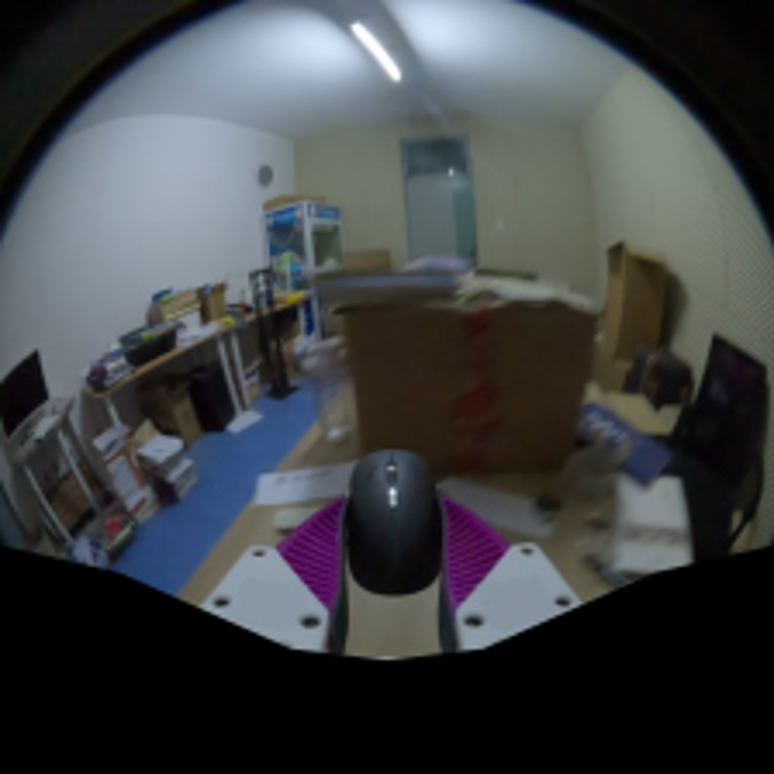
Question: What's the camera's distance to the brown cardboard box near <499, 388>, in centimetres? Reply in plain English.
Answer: Roughly 44.8 centimetres from the viewpoint.

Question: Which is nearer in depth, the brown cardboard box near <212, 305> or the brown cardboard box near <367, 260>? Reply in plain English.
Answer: Going with the brown cardboard box near <212, 305>.

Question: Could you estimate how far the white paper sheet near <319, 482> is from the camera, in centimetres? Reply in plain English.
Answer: The depth is 54.1 centimetres.

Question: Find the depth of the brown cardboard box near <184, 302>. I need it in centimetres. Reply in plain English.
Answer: 193.2 centimetres.

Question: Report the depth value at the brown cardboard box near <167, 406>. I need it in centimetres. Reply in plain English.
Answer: The camera is 169.4 centimetres from the brown cardboard box near <167, 406>.

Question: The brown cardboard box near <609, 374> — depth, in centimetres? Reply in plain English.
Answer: 172.6 centimetres, roughly.

